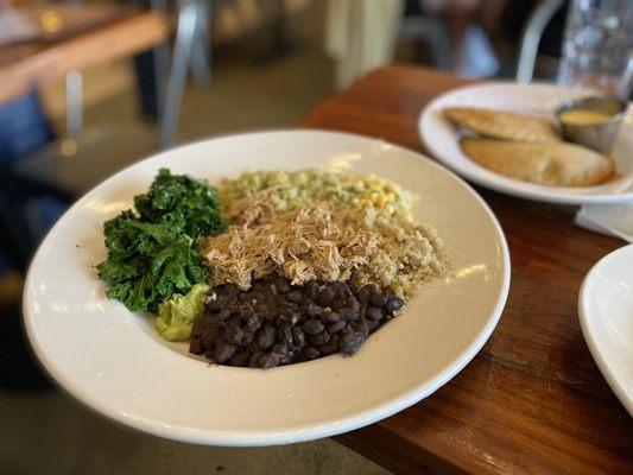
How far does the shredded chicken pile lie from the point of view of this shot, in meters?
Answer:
0.548 m
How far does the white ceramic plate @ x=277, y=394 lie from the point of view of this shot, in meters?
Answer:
0.455 m
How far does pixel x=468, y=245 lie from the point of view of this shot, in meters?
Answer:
0.543 m
